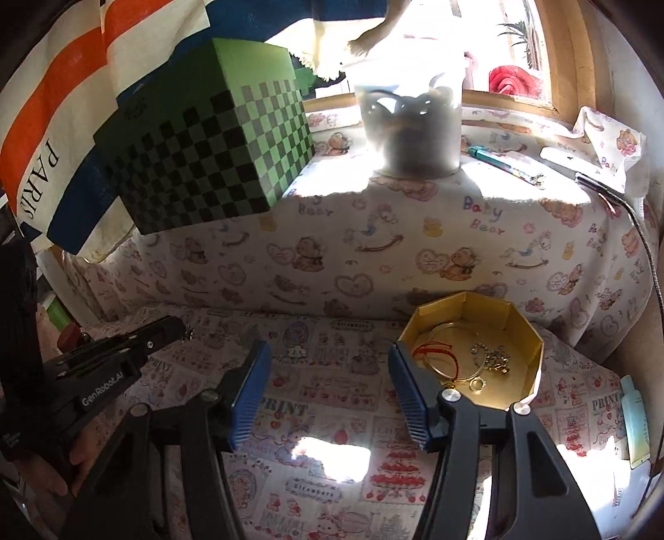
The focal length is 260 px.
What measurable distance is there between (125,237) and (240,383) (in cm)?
25.7

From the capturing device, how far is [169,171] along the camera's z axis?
0.151m

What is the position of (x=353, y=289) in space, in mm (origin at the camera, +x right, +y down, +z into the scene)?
(22, 9, 232)

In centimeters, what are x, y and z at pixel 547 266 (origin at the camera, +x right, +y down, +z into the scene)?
(18.3, -1.1, 15.6)

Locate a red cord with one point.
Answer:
[435, 349]

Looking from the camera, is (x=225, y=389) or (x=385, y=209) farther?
(x=385, y=209)

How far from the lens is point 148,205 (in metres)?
0.179

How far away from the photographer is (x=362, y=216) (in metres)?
0.179

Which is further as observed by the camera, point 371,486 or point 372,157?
point 372,157

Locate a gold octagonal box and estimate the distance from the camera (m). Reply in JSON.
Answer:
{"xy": [521, 327], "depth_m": 0.171}

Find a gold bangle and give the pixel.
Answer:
[448,332]

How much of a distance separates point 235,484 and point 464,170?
1.035 feet

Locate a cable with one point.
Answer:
(648, 249)

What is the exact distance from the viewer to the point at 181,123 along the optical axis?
0.402 feet

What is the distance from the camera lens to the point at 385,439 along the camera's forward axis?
0.164m

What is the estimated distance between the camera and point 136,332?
0.142 metres

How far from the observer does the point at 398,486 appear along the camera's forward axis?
13.4 cm

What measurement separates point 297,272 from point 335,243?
5.0 cm

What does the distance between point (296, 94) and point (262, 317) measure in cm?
24.7

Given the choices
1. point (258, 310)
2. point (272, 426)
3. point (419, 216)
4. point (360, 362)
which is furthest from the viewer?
point (258, 310)

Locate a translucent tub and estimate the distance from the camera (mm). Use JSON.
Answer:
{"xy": [411, 120], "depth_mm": 136}

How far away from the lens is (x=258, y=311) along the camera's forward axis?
0.956ft

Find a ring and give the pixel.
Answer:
[477, 384]
